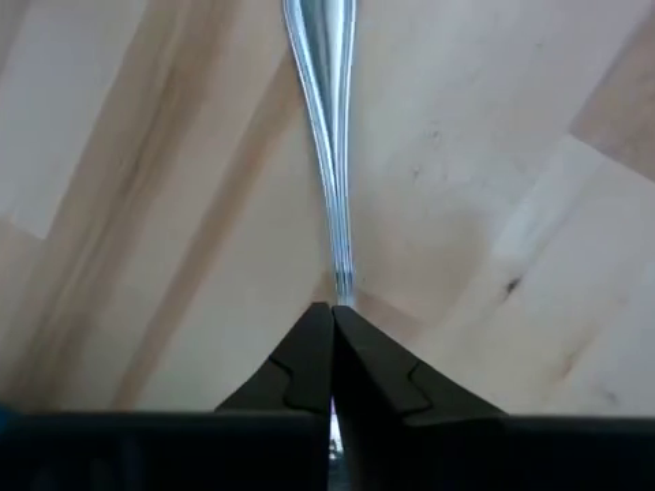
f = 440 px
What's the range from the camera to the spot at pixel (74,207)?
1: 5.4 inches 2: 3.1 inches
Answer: 1
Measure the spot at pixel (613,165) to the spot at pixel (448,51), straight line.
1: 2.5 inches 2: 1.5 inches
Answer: 1
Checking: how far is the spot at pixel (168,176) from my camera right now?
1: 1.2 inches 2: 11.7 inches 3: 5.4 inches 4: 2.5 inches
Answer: 3
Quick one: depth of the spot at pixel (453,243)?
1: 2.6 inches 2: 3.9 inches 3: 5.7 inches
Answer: 3
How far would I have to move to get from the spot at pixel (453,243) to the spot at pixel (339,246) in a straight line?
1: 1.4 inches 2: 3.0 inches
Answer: 1
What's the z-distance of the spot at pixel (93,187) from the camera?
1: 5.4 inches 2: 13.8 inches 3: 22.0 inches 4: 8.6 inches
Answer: 1
